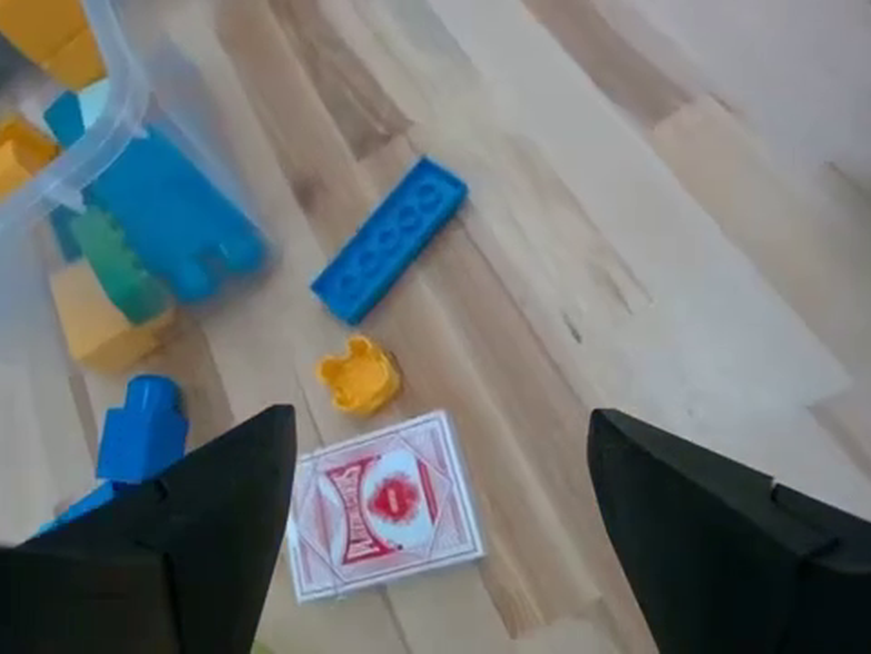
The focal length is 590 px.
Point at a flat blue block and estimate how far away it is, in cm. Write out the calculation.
Pixel: (389, 237)
Endpoints: (331, 310), (450, 171)
Span in the image = √((450 − 331)² + (310 − 171)²) = 183 px
True span ≈ 9.9 cm
Distance from the camera = focal length × true span ÷ span in the image = 590 × 9.9 ÷ 183 = 31.9 cm
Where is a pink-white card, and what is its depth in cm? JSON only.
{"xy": [387, 505], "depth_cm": 26.9}
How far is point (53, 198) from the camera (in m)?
0.216
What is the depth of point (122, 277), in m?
0.313
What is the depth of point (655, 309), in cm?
27.2
